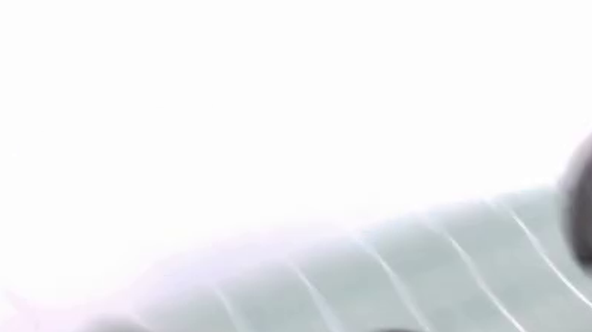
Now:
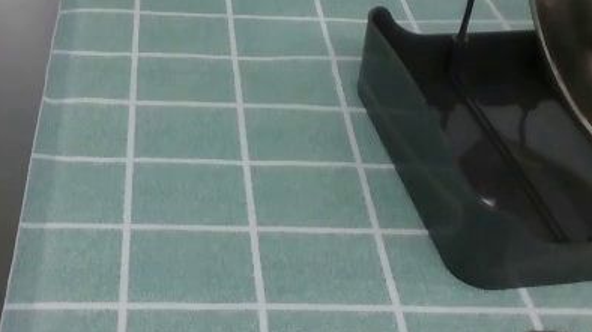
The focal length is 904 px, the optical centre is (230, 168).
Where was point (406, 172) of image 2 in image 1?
out of view
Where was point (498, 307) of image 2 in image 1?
out of view
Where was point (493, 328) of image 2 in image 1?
out of view
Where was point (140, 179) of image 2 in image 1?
out of view
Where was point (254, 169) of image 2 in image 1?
out of view
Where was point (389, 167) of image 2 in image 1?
out of view
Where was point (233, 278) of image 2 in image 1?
out of view
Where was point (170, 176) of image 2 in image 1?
out of view
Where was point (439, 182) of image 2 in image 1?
out of view
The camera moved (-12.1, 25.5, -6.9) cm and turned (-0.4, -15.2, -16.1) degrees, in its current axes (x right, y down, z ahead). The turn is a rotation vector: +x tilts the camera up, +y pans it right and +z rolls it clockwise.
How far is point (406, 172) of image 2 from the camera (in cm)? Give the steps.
Match in image 1: out of view, so can't triangulate
Depth by eye ≈ 39.2 cm
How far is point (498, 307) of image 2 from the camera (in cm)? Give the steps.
Match in image 1: out of view, so can't triangulate
Depth by eye ≈ 34.9 cm
